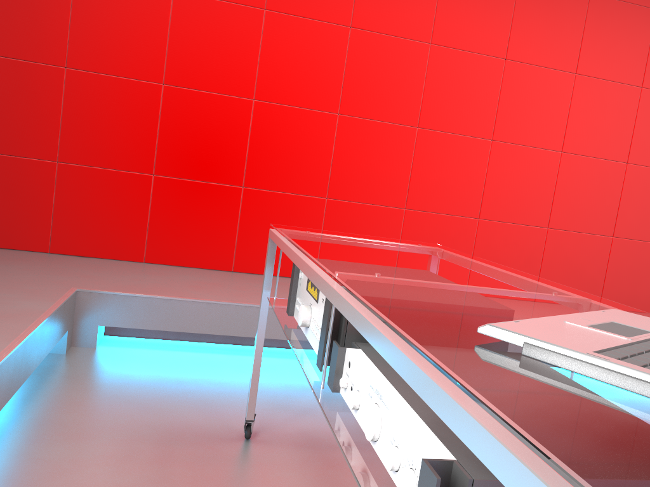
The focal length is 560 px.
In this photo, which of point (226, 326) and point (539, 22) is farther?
point (539, 22)

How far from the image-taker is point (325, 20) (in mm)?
3225

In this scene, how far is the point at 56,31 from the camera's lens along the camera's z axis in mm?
2946

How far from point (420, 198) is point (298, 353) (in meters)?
2.47

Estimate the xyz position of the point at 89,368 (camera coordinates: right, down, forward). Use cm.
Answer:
(-92, 48, 219)

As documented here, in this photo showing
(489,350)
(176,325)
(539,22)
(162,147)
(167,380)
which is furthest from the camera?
(539,22)

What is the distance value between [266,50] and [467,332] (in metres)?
2.86

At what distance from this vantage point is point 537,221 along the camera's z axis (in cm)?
368

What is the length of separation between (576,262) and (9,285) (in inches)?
131

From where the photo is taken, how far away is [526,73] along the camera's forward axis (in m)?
3.52

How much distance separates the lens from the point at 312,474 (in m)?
1.62

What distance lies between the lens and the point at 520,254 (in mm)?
3679

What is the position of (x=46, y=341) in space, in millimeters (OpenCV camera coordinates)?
(-967, 341, 1956)

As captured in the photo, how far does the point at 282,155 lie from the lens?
3.27 m

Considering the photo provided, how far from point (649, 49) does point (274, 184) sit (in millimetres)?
2616

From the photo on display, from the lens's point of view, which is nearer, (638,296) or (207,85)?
(207,85)

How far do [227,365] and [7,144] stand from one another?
1.72 meters

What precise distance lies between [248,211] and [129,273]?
0.77 metres

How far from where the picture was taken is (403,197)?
3.46 meters

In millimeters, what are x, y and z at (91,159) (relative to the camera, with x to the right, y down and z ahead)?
(-1272, -457, 3061)

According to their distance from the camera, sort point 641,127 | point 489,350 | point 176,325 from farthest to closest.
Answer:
point 641,127, point 176,325, point 489,350

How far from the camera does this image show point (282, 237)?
4.91 feet

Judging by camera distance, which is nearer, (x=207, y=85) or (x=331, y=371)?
(x=331, y=371)
